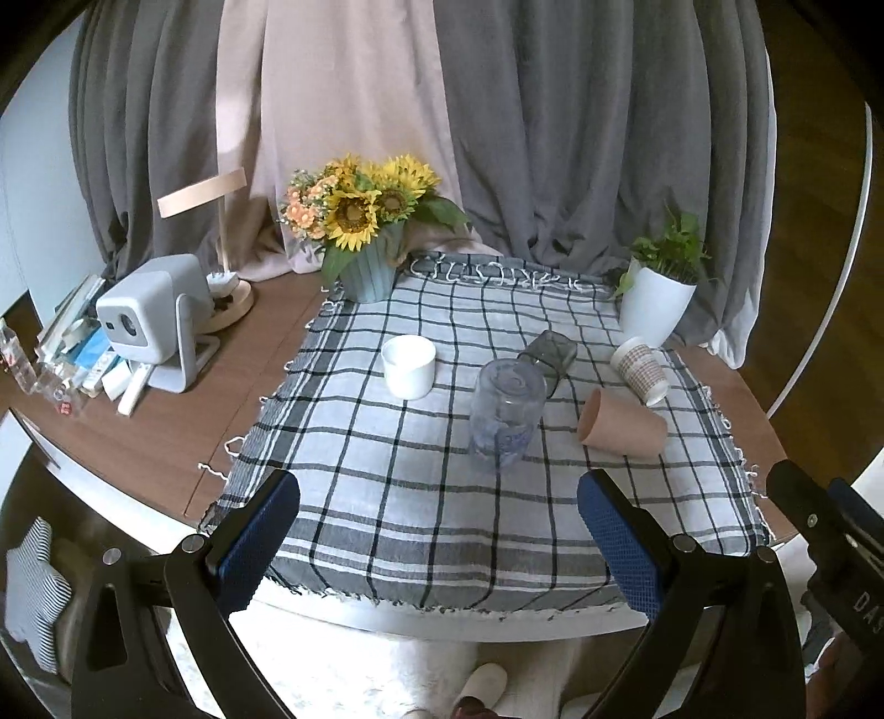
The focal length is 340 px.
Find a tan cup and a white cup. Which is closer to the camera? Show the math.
Tan cup: at (615, 425), depth ≈ 35.5 cm
White cup: at (409, 355), depth ≈ 45.3 cm
Compare the depths: 35.5 < 45.3
Answer: tan cup
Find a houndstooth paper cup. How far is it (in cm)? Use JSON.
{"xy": [633, 360], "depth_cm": 45.9}
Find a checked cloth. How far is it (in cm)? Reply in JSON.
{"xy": [397, 520], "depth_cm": 32.4}
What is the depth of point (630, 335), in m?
0.597
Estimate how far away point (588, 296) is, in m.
0.696
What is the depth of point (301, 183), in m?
0.433
